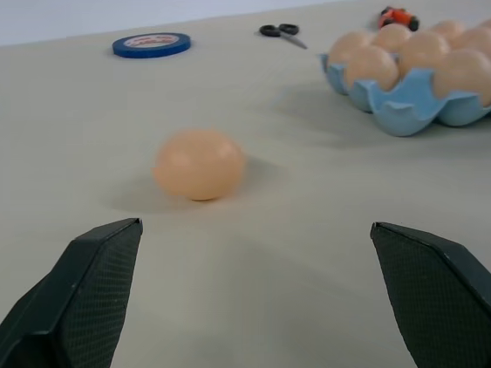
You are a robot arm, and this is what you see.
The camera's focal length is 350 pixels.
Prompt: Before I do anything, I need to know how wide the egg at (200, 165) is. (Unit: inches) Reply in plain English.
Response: 2.1 inches wide.

